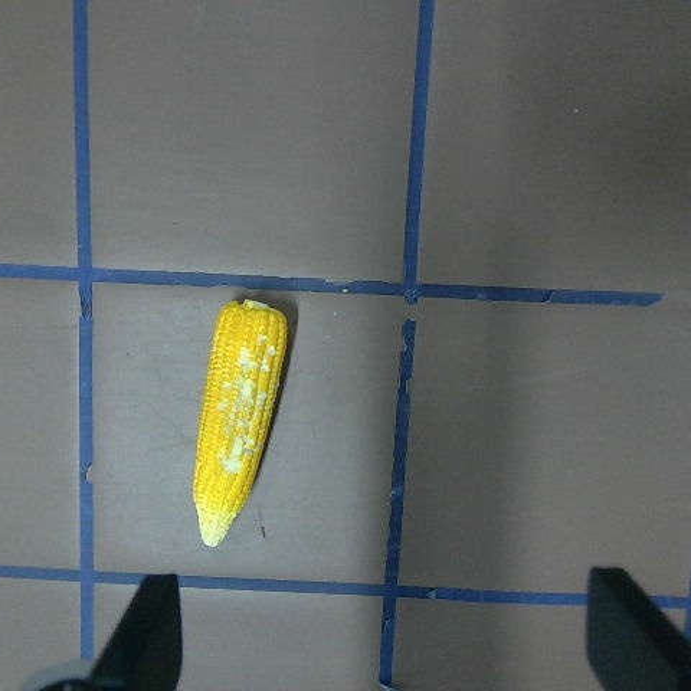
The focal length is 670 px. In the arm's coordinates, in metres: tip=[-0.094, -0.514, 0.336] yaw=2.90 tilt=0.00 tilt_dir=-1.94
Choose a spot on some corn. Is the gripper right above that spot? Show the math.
Corn: pixel (251, 331)
Where the gripper would land: (346, 374)
Error right in the image: about -0.065 m
Error up in the image: about 0.038 m
Image right, in the arm's axes = (cos(yaw), sin(yaw)) = (cos(2.90), sin(2.90)) = (-0.971, 0.239)
Image up, in the arm's axes = (-sin(yaw), cos(yaw)) = (-0.239, -0.971)
Move = error right * image right + error up * image up = -0.065 * (-0.971, 0.239) + 0.038 * (-0.239, -0.971) = (0.054, -0.052) m
New position = tip + move = (-0.094, -0.514) + (0.054, -0.052) = (-0.040, -0.566) m
Length of the move = sqrt(0.054^2 + (-0.052)^2) = 0.075 m
Lined up (within 0.02 m)? 0.075 >= 0.02, so no
